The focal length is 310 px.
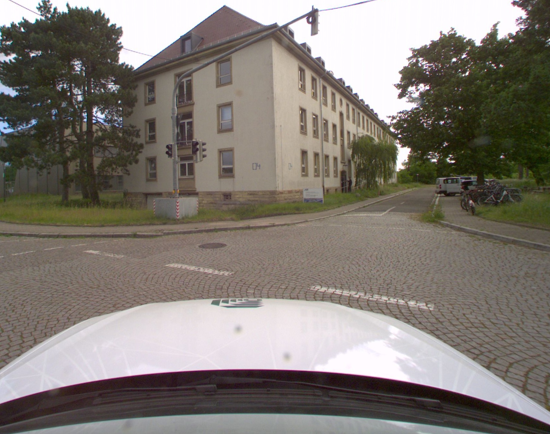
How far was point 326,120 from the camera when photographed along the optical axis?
30.9 meters

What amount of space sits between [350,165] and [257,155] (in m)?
20.7

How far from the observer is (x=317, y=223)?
42.1 feet

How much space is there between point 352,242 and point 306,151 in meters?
18.9

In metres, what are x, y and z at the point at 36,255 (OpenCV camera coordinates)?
(-5.67, 0.93, 6.81)

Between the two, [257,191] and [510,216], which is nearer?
[510,216]

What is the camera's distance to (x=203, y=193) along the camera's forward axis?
2439 centimetres

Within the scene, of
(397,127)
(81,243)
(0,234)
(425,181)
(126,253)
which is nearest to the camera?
(126,253)

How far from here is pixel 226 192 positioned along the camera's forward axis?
23329 mm

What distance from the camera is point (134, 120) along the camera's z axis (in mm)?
27392

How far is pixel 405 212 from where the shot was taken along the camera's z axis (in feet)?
55.0

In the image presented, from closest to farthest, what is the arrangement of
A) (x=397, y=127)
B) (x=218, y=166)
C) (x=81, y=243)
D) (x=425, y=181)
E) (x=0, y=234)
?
(x=81, y=243), (x=0, y=234), (x=218, y=166), (x=397, y=127), (x=425, y=181)

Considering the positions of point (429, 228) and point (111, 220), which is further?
point (111, 220)

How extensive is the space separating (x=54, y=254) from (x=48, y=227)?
21.2 ft

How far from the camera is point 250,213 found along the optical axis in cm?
1953

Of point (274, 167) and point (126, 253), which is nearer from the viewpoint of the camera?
point (126, 253)

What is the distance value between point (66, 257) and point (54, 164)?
56.2 feet

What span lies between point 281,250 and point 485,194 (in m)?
15.0

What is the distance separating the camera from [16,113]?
18461 millimetres

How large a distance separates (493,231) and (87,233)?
12823mm

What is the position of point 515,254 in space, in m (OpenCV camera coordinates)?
(4.86, 0.71, 7.29)

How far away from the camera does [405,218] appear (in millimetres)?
13925

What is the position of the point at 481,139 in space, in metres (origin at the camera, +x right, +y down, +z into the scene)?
(14.31, -5.53, 23.69)
